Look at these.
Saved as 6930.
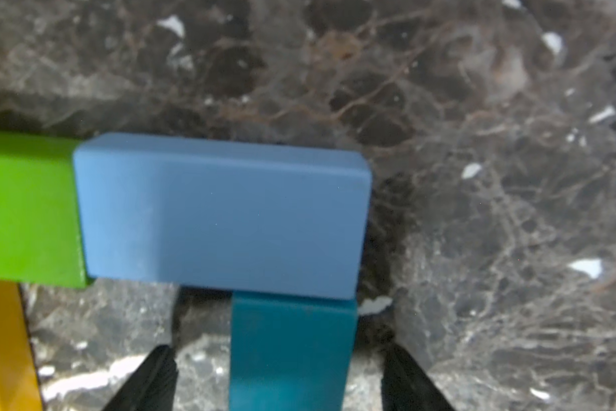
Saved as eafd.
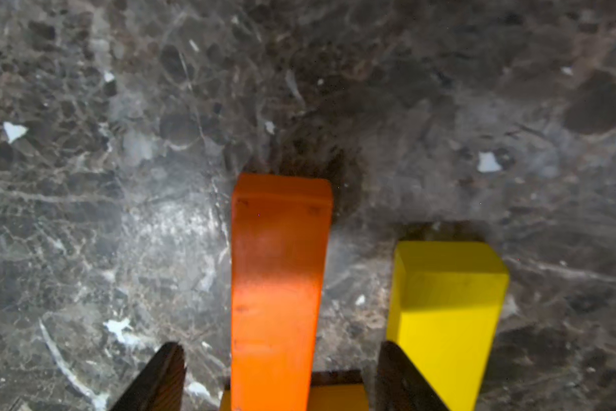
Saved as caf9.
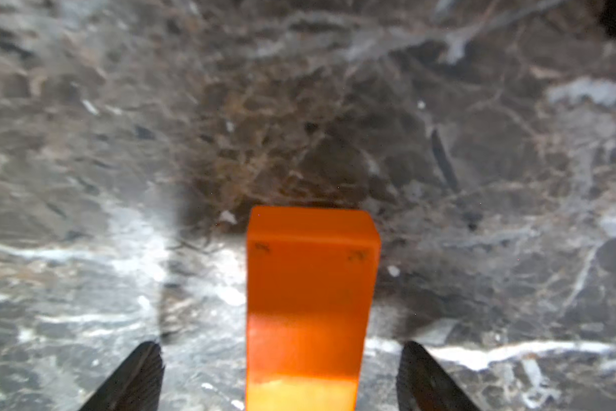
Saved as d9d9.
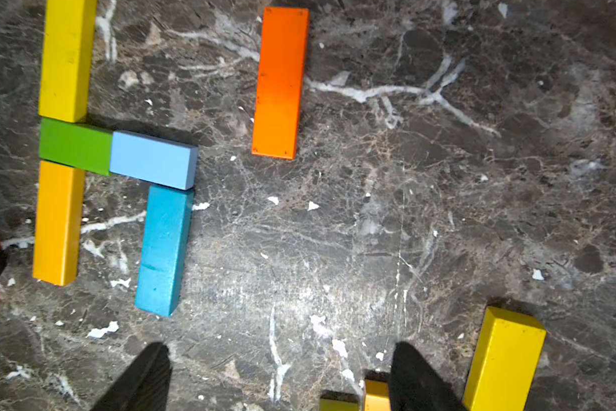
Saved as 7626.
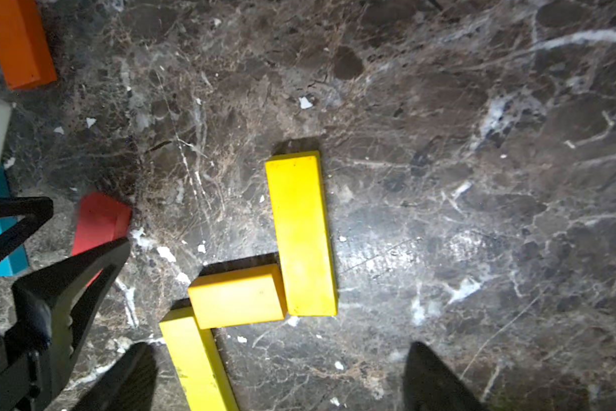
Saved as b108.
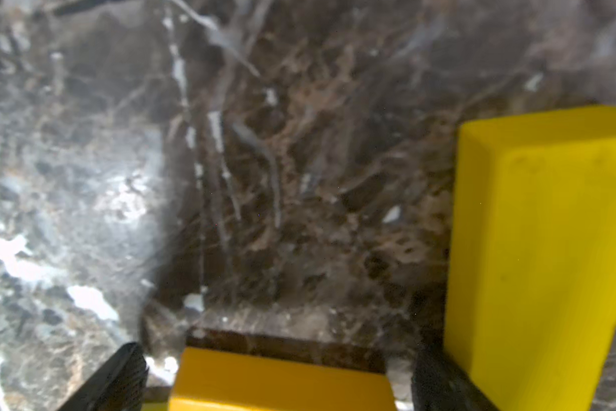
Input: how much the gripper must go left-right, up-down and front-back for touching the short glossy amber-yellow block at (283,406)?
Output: 0.1 inches to the right, 0.0 inches down and 0.5 inches back from the fingertips.
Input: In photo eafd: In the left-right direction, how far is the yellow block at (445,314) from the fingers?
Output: About 2.1 inches to the right, I think.
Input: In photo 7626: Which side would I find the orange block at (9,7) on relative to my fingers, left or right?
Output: Hmm, left.
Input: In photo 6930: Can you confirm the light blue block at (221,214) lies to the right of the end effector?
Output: no
